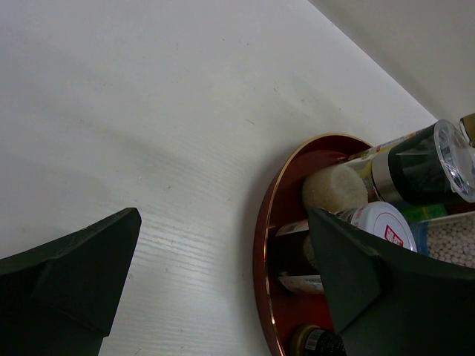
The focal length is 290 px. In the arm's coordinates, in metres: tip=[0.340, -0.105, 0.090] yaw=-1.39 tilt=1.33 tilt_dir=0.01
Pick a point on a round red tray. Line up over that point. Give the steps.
Round red tray: at (284, 311)
Spot straight below the gripper: (164, 239)
Offset right in the image ≈ 0.111 m
Offset up in the image ≈ -0.049 m
Image right, in the arm's axes = (cos(yaw), sin(yaw)) = (cos(-1.39), sin(-1.39)) = (0.180, -0.984)
Image up, in the arm's axes = (-sin(yaw), cos(yaw)) = (0.984, 0.180)
Move = offset right × image right + offset up × image up = 0.111 × (0.180, -0.984) + (-0.049) × (0.984, 0.180) = (-0.028, -0.118) m
New position = tip + move = (0.340, -0.105) + (-0.028, -0.118) = (0.312, -0.223) m
Distance to move = √((-0.028)² + (-0.118)²) = 0.121 m
Lined up already (within 0.02 m)? 0.121 ≥ 0.02, so no
